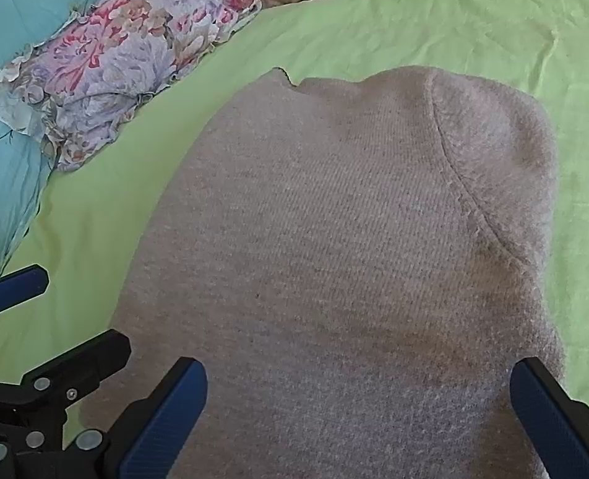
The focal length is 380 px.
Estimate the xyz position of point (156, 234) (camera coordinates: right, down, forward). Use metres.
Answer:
(-0.078, -0.003, 0.206)

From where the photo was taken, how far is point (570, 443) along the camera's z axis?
2.24 inches

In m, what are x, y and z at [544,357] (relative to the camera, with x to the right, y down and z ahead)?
(0.083, 0.040, 0.103)

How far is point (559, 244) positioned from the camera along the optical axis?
17.6cm

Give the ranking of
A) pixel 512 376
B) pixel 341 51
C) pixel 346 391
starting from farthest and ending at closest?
pixel 341 51
pixel 346 391
pixel 512 376

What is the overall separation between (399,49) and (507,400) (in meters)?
0.353

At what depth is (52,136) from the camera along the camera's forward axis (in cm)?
49.3

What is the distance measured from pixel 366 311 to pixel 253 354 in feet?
0.166

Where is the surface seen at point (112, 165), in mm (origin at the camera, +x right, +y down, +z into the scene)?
(-240, -95, 450)

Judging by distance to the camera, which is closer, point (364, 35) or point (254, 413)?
point (254, 413)

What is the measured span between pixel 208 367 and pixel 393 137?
153mm

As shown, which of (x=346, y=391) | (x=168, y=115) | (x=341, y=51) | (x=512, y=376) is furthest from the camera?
(x=168, y=115)

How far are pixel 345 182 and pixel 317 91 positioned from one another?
13.8 centimetres

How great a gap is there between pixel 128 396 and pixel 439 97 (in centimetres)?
24.2

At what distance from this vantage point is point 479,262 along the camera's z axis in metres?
0.141

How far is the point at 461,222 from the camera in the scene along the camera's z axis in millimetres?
155

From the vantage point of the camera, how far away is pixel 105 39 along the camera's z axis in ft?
1.555

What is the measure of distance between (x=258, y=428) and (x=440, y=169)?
0.476ft

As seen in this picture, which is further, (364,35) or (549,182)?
(364,35)

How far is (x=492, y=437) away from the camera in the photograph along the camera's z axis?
99 mm

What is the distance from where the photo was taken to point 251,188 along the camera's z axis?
7.50 inches

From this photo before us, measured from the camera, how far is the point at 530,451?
0.292ft

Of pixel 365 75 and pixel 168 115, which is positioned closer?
pixel 365 75
